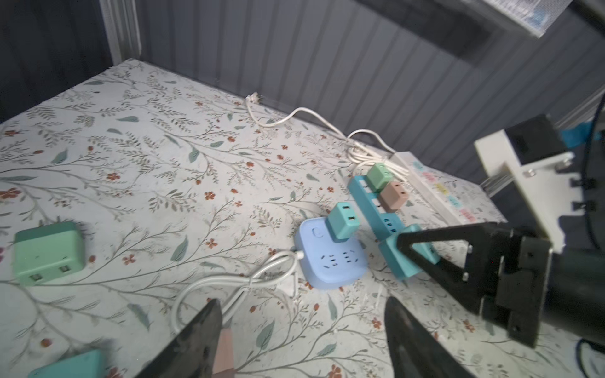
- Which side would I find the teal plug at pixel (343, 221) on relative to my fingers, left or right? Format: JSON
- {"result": "right"}
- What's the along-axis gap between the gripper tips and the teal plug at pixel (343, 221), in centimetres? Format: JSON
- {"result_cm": 18.6}
